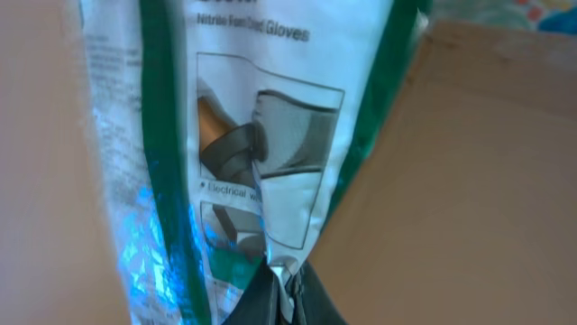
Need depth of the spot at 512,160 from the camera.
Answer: 0.561 metres
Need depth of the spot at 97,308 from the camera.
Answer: 0.327 metres
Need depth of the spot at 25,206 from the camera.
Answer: 0.247 metres
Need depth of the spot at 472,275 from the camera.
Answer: 0.553 metres
